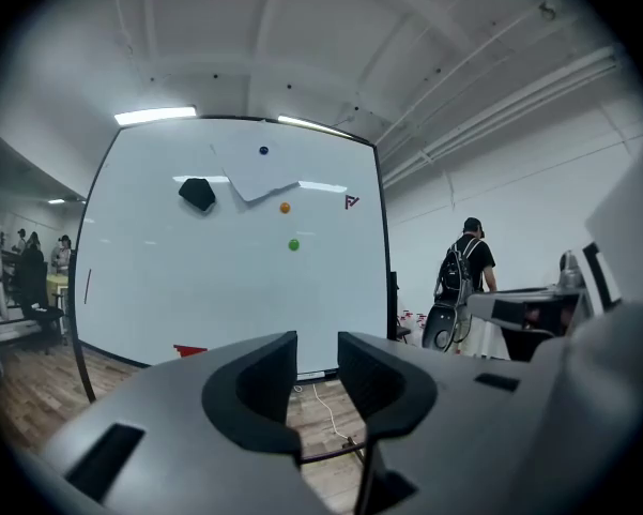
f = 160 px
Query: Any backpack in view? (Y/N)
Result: Y
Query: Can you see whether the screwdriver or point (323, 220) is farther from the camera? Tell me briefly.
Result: I'd need a view that shows the screwdriver, and this one doesn't.
